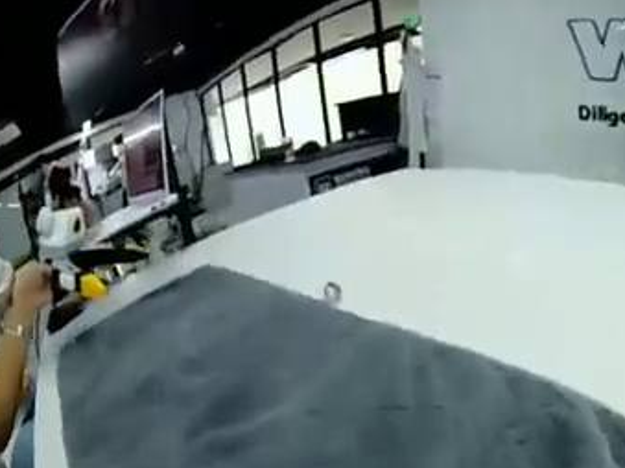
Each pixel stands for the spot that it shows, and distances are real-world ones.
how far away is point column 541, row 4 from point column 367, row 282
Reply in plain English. The distance from point column 367, row 282 to point column 541, row 4 is 106.4 inches.
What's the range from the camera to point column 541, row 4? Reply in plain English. The distance between the lens and point column 541, row 4 is 80.8 inches.
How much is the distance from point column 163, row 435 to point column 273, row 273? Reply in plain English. The straight-line distance between point column 163, row 435 and point column 273, row 273 is 12.9 inches.
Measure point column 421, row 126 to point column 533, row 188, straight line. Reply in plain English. In the real scene, point column 421, row 126 and point column 533, row 188 are separated by 79.8 inches, point to point.
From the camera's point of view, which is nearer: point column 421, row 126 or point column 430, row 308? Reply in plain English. Of point column 421, row 126 and point column 430, row 308, the camera is closer to point column 430, row 308.
